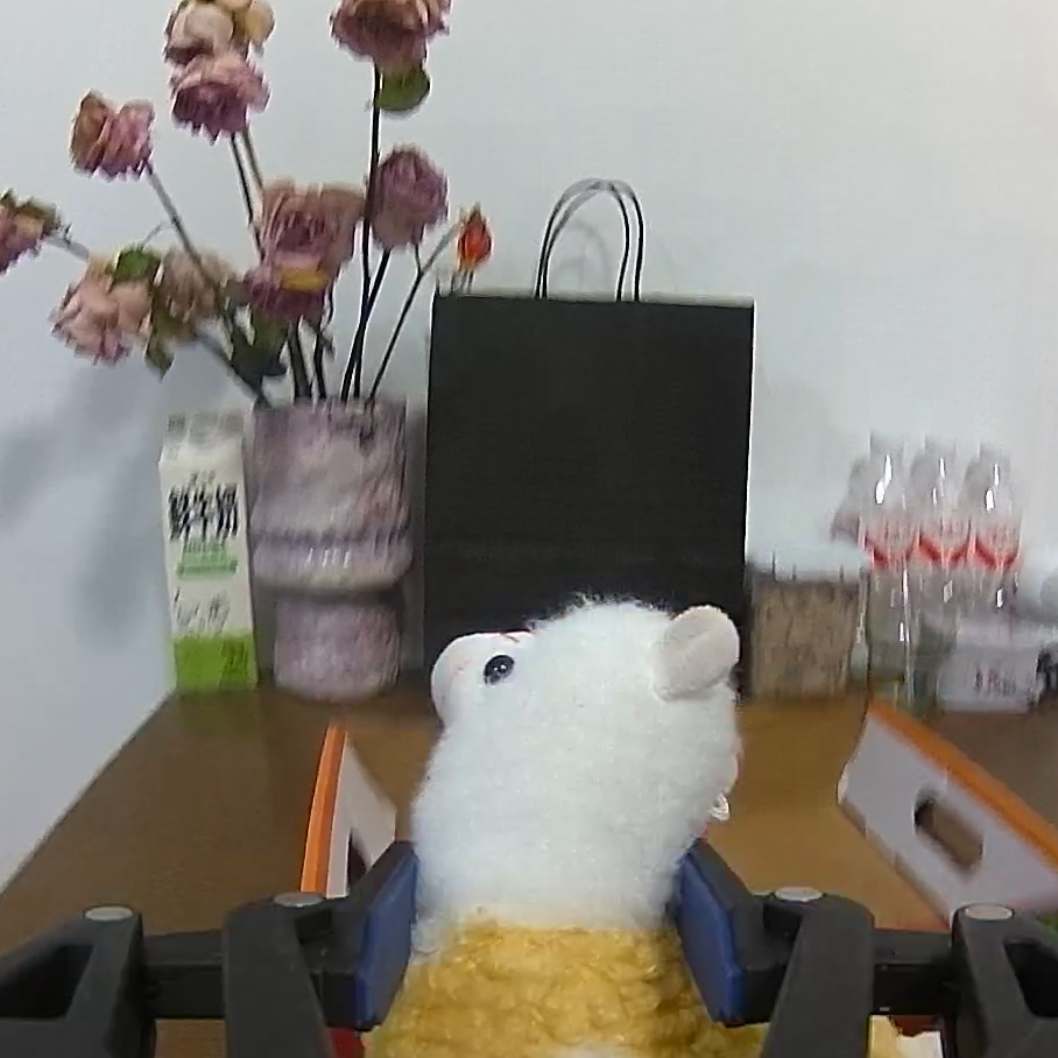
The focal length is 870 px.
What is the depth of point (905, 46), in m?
0.658
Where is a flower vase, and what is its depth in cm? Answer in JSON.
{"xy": [328, 503], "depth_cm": 64.7}
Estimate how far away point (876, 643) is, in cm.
71.2
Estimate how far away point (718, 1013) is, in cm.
9.9
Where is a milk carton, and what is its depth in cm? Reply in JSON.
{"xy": [205, 451], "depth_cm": 66.4}
